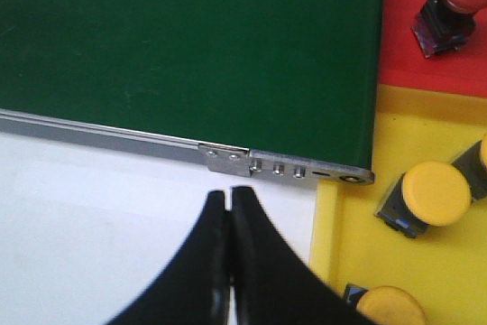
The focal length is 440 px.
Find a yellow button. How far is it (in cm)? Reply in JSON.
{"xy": [435, 189], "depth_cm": 26.3}
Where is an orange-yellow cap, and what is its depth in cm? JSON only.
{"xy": [389, 306], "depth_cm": 24.2}
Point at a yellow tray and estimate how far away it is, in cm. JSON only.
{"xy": [459, 268], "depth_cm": 31.3}
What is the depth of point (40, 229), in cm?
34.8
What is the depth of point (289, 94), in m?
0.299
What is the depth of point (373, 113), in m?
0.295
